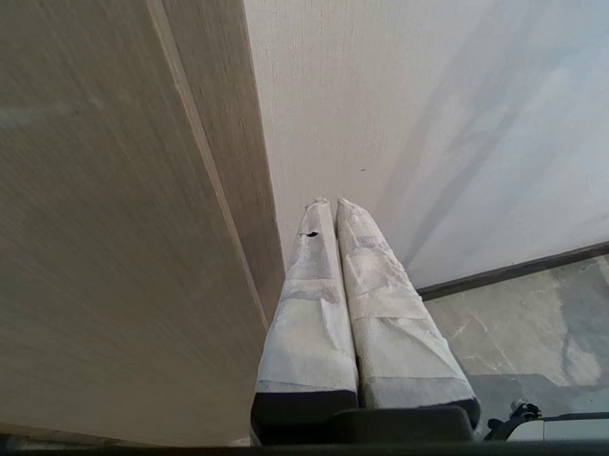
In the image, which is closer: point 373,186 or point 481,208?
point 373,186

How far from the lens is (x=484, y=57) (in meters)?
0.32

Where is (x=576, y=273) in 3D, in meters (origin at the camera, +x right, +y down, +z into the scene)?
(0.529, 0.090, 0.812)

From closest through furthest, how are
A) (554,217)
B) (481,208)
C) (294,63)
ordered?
(294,63) → (481,208) → (554,217)

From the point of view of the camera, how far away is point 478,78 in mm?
336

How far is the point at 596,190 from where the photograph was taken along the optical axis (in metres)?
0.58

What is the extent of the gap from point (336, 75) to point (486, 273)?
2.083ft

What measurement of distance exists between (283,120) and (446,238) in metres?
0.36

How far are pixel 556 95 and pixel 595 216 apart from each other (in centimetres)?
39.1

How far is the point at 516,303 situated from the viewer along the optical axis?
2.567 feet

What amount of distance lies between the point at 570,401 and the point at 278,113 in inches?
27.81

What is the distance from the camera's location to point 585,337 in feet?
2.45

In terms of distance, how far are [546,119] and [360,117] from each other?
203 millimetres

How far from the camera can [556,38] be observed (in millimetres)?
321

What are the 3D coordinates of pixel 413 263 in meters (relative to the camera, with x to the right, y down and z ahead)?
(0.169, 0.055, 0.650)

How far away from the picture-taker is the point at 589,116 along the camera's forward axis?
42.2 cm

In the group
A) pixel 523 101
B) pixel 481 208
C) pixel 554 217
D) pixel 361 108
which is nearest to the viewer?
pixel 361 108

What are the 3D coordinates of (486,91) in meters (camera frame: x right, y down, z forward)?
(0.153, -0.115, 0.353)

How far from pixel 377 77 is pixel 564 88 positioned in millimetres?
192

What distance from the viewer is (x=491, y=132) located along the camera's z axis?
40.4 centimetres

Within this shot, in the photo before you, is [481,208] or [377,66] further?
[481,208]

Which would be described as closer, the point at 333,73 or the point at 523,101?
the point at 333,73

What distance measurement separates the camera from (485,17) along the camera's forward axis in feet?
0.95
